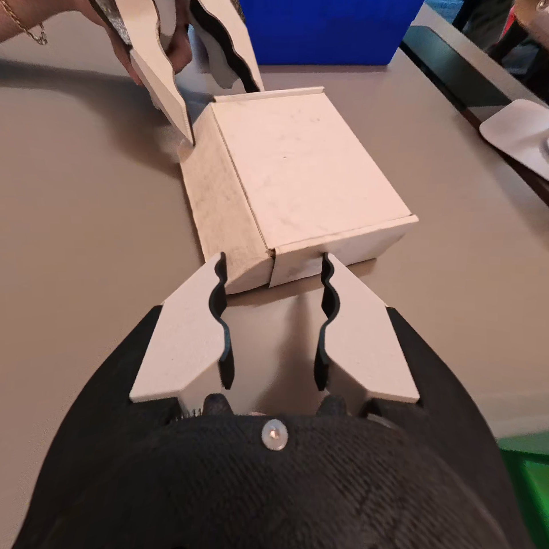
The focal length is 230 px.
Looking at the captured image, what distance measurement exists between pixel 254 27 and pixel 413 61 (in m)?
0.296

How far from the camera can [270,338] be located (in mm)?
164

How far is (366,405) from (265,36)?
409 mm

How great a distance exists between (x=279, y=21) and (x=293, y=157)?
24.8cm

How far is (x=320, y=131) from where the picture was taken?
0.609 ft

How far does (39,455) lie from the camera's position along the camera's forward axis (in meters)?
0.123

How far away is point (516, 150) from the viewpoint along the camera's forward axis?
295mm

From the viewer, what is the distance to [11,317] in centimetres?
15.0

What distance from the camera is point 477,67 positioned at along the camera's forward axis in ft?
1.303

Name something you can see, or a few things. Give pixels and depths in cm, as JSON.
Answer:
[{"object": "blue bin", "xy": [326, 29], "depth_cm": 30.0}, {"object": "white rounded sheet", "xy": [517, 139], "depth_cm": 30.6}]

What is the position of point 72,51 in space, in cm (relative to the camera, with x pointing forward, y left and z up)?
(28.2, 24.8, 27.4)

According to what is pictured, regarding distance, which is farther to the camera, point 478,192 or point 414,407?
point 478,192

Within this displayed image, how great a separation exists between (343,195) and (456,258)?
0.459ft

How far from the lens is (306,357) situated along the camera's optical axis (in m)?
0.161

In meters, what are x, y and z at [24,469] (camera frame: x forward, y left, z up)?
(0.120, 0.130, -0.102)

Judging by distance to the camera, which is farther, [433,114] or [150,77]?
[433,114]

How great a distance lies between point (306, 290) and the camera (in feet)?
0.600
